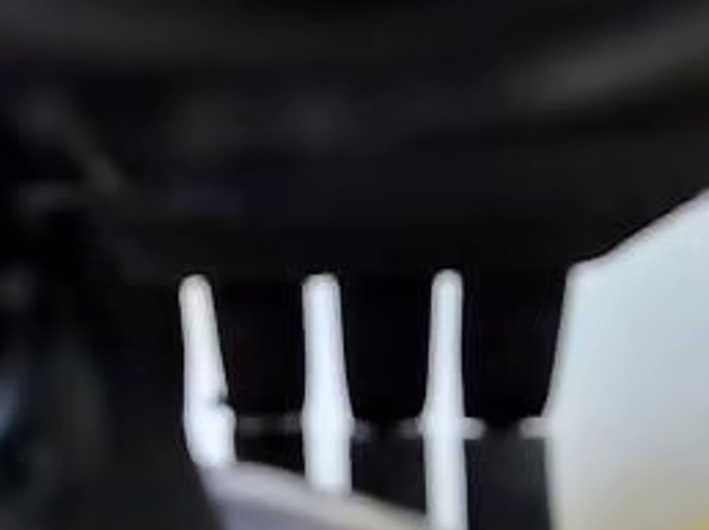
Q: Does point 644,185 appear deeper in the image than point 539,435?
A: no
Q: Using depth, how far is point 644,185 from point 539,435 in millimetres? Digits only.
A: 74
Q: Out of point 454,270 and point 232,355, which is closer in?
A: point 454,270
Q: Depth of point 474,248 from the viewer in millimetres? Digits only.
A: 69
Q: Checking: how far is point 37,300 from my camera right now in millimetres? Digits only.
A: 52
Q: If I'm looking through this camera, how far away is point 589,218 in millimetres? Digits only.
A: 65
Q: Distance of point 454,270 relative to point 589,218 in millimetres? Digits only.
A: 13
